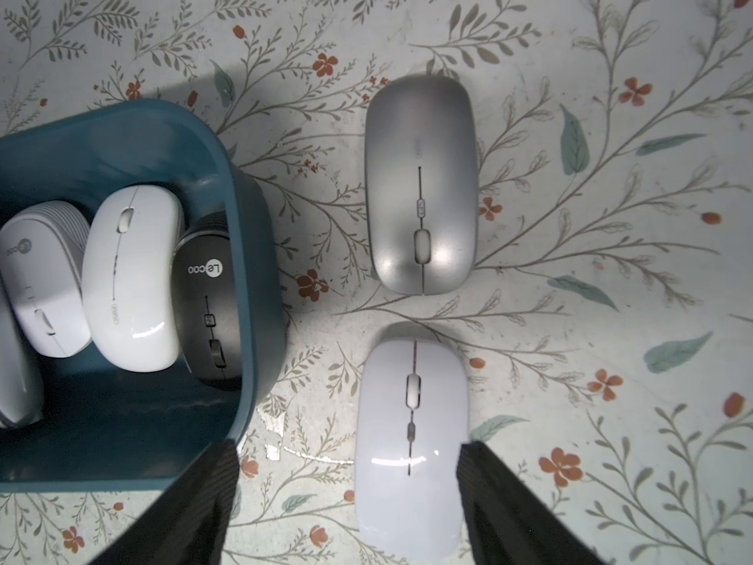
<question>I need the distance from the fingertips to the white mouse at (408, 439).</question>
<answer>2.9 inches</answer>
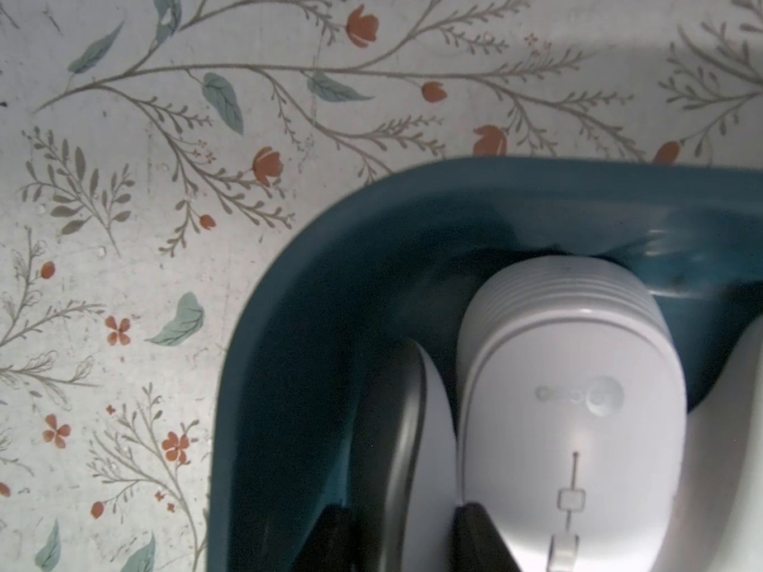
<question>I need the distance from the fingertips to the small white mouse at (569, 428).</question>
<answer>1.9 inches</answer>
